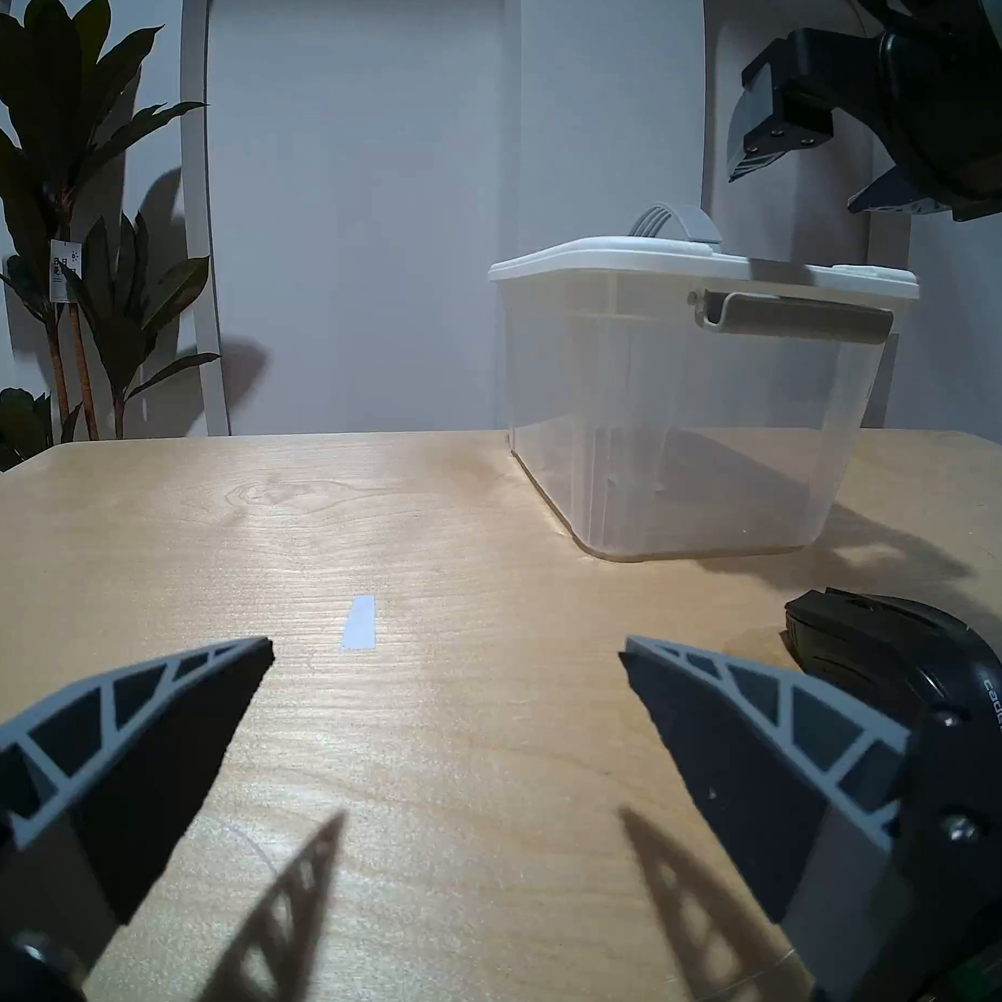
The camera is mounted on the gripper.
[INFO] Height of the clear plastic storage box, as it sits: 162 millimetres.
